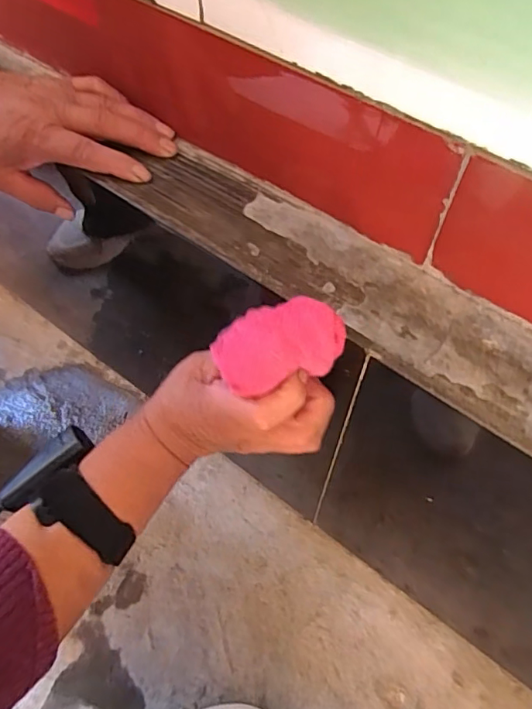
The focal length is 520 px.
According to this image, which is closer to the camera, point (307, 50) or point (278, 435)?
point (307, 50)

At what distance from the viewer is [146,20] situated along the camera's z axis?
1.399 ft

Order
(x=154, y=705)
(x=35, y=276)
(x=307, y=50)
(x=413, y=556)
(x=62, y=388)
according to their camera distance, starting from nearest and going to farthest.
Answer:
(x=307, y=50)
(x=154, y=705)
(x=413, y=556)
(x=62, y=388)
(x=35, y=276)

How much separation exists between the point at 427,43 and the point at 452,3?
0.066 ft

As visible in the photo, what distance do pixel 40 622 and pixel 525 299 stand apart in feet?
1.179

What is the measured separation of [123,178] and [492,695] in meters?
0.651

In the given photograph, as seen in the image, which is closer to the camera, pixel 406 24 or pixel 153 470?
pixel 406 24

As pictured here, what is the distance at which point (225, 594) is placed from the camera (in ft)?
2.107

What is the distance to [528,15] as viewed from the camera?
0.209 meters

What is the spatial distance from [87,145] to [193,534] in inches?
19.34

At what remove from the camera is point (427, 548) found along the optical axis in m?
0.665

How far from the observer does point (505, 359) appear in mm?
305

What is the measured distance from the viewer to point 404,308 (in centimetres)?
32.3

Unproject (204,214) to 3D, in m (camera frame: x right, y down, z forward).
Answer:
(-0.042, -0.096, 0.361)

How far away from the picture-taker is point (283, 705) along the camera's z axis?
1.903 ft

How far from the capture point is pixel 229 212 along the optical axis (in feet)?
1.195

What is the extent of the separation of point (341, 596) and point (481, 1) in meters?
0.609

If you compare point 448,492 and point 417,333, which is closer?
point 417,333

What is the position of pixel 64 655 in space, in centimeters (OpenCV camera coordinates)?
(-23.0, 34.6, 61.0)

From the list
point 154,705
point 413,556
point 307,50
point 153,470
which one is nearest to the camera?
point 307,50

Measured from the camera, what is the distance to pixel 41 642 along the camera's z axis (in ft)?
0.990

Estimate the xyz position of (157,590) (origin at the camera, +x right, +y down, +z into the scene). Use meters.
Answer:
(-0.132, 0.288, 0.646)

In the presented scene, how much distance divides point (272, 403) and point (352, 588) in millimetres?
433
